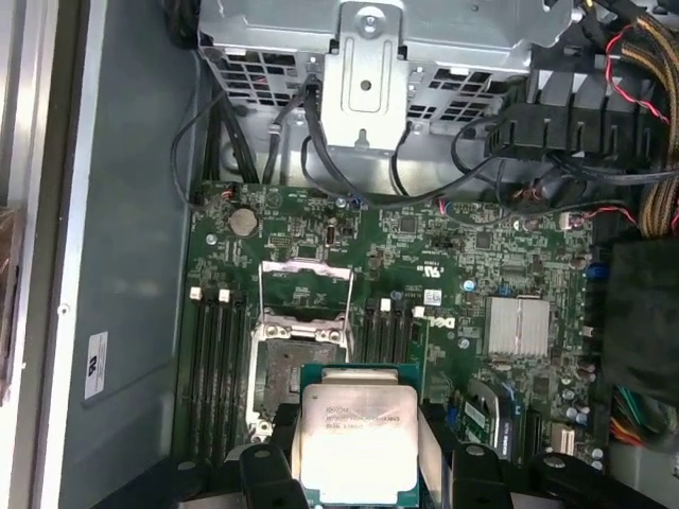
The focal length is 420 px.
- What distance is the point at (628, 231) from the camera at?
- About 28.7cm
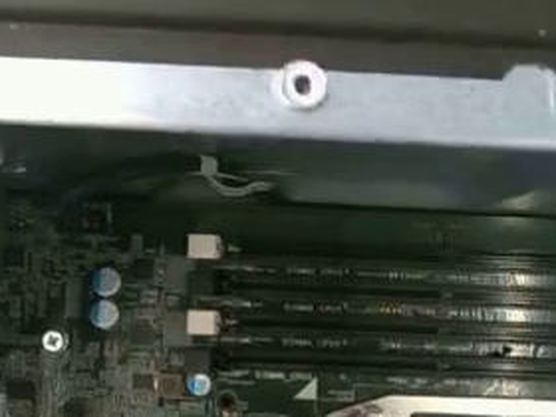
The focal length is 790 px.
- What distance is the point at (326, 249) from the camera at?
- About 22.8cm
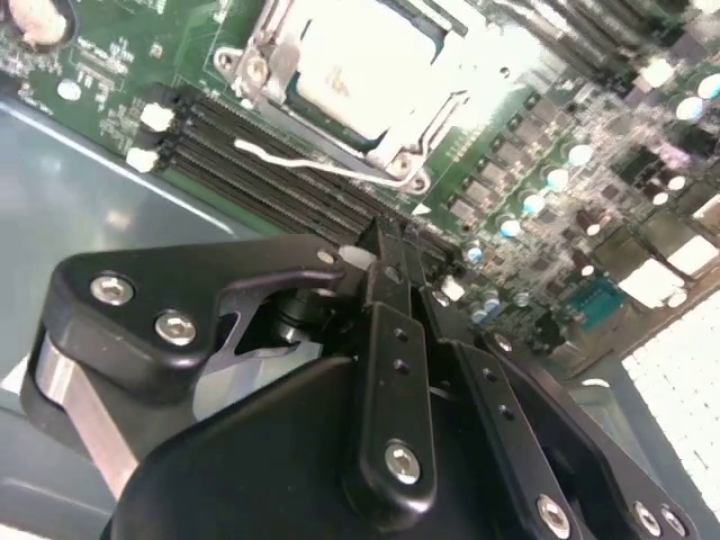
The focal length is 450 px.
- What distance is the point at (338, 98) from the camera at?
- About 17.3cm
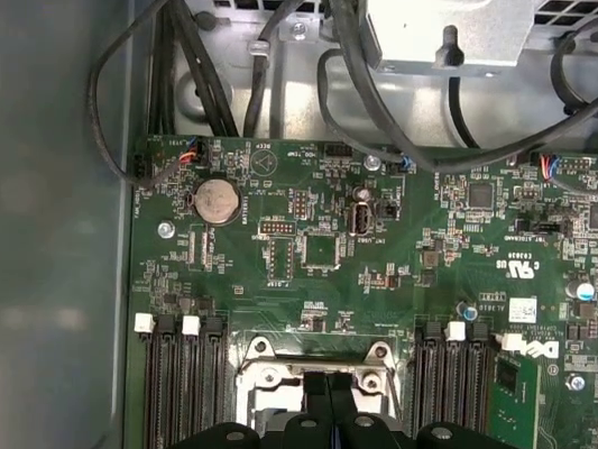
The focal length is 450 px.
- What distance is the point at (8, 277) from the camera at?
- About 12.5cm
